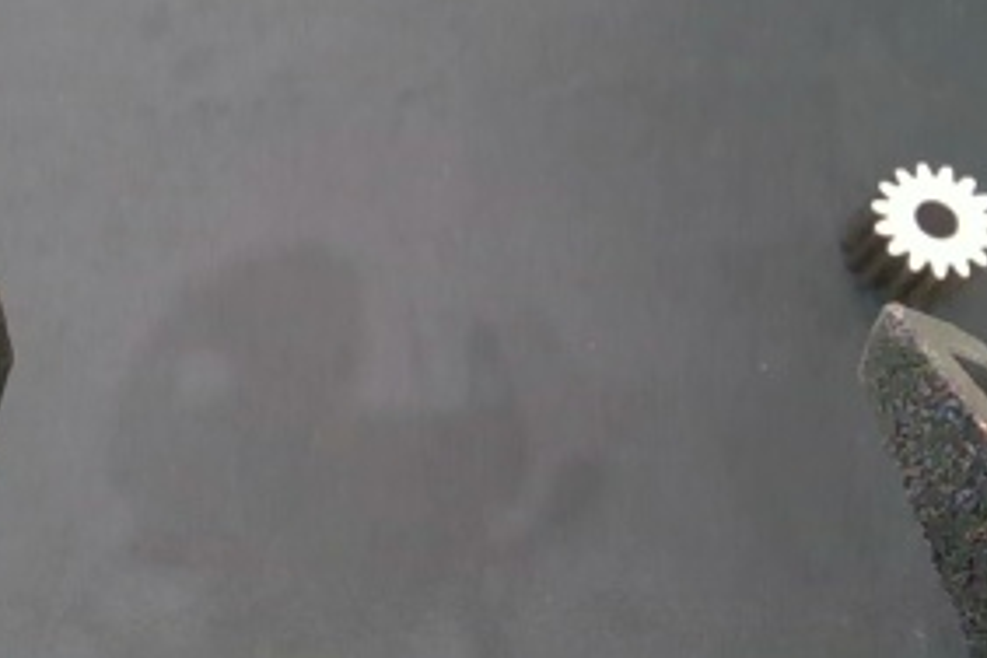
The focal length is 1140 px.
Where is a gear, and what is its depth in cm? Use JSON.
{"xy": [922, 243], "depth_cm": 37.0}
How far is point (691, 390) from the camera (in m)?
0.380
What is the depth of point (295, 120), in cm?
41.5
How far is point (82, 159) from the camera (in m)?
0.408
